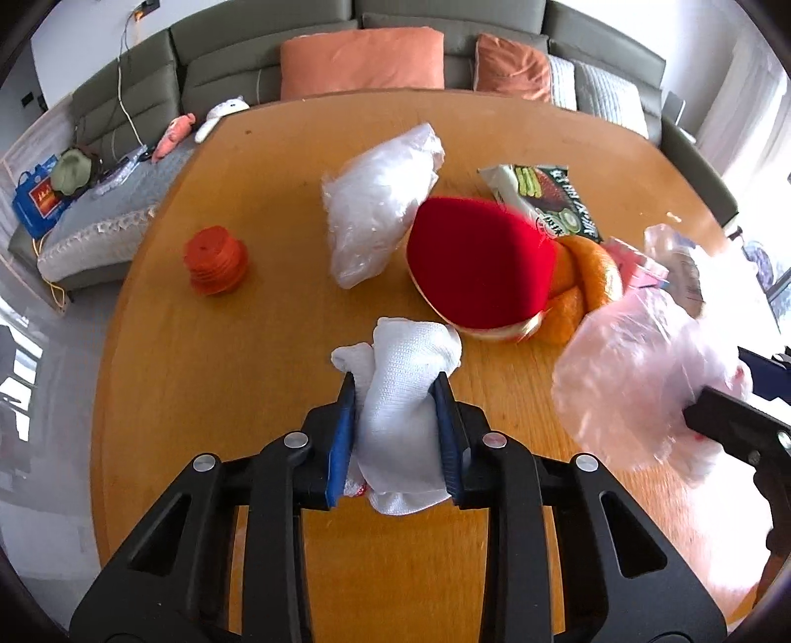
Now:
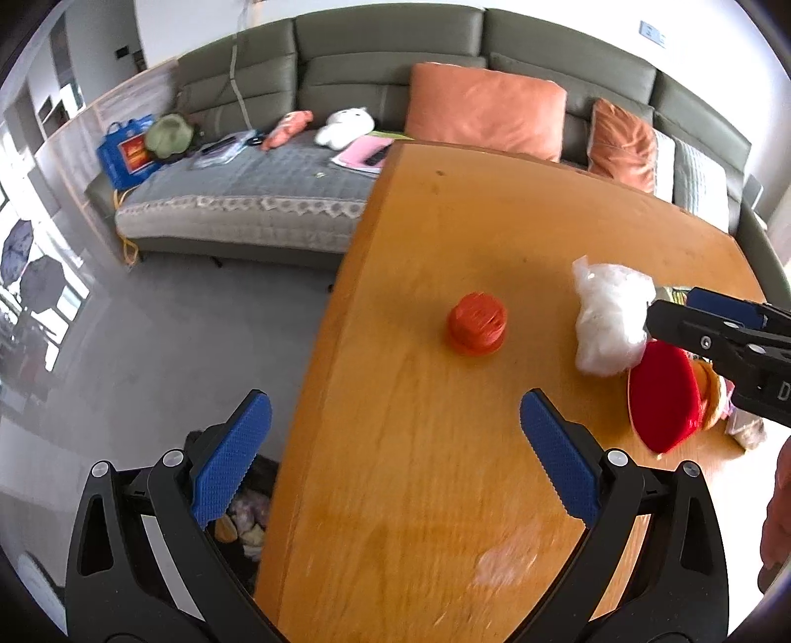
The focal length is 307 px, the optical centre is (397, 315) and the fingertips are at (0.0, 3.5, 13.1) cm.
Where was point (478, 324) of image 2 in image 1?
[200, 260]
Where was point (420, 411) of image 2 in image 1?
[171, 363]
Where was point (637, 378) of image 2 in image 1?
[413, 254]
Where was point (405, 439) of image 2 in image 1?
[158, 392]
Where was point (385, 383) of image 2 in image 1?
[148, 345]
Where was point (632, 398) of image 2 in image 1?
[419, 281]
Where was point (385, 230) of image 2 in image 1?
[179, 201]
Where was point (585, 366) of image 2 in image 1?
[332, 271]
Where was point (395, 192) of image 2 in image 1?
[200, 164]
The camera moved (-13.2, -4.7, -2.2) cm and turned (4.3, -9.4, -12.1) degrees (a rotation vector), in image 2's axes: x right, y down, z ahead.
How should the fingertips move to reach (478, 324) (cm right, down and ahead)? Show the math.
In image 1: (200, 260)
Lens distortion: too large to triangulate
Depth ≈ 19.0 cm
Right of the camera = (x - centre x) × depth / focal length = (478 - 397) × 19.0 / 307 = 5.0 cm
Down from the camera = (y - centre y) × depth / focal length = (324 - 315) × 19.0 / 307 = 0.6 cm
Offset = (right, down, depth) - fingertips = (5.0, 0.6, 19.0) - (0.0, 3.5, 13.1) = (5.0, -2.9, 5.9) cm
Between the fingers? no
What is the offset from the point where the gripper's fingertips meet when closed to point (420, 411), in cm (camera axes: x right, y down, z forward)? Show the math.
In image 1: (171, 363)
Lens distortion: too large to triangulate
Depth ≈ 19.0 cm
Right of the camera ≈ 1.5 cm
Down from the camera ≈ 6.2 cm
Offset = (right, down, depth) - fingertips = (1.5, 6.2, 19.0) - (0.0, 3.5, 13.1) = (1.5, 2.7, 5.9) cm
Between the fingers? no
